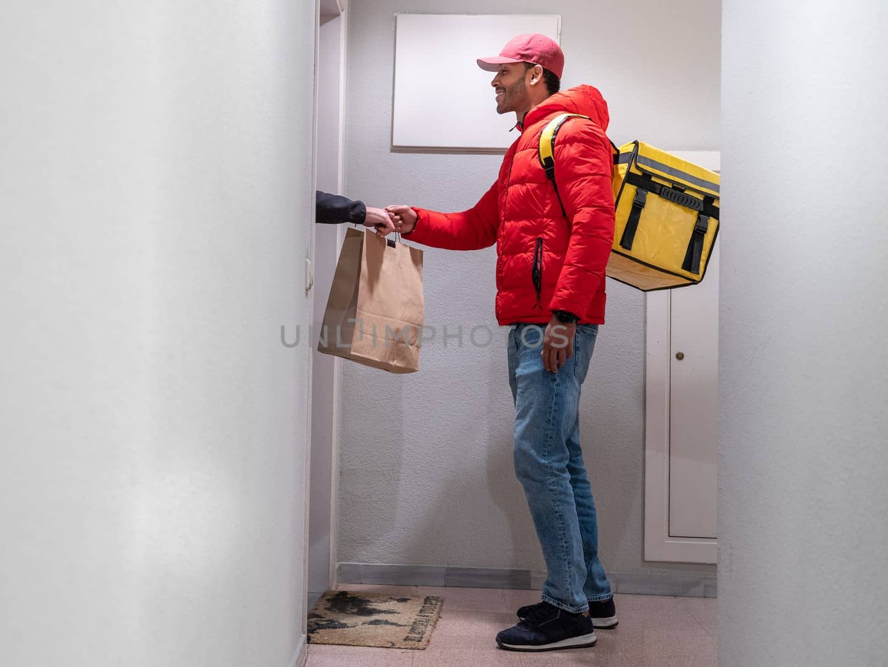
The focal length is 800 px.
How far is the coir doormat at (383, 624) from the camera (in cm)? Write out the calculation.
Edge pixels: (307, 616), (437, 623)
True span ≈ 37.3 cm
Span in pixels = √((437 - 307)² + (623 - 616)²) = 130 px
Depth = focal length × true span / span in pixels = 800 × 37.3 / 130 = 229.5 cm
